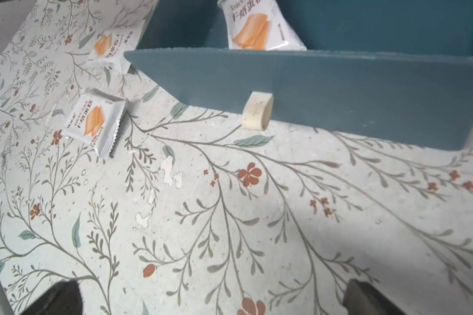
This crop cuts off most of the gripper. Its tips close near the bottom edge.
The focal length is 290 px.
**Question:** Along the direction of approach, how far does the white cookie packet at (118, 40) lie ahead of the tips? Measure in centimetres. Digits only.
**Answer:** 26.3

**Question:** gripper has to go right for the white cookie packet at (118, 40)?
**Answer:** nope

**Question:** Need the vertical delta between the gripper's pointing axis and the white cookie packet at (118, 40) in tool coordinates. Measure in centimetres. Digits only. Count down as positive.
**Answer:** -3.2

